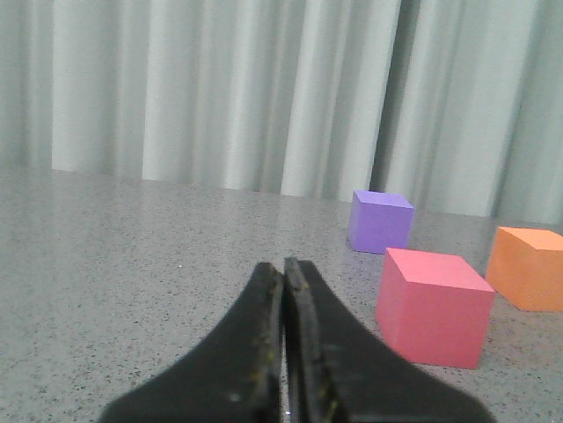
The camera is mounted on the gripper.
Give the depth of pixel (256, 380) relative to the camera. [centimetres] 6
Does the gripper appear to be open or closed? The gripper appears to be closed.
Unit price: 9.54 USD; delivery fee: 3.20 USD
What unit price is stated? 9.54 USD
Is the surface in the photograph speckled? Yes, the surface is speckled.
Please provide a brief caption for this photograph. Robot gripper near three colorful cubes
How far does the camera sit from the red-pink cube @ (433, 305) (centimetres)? 29
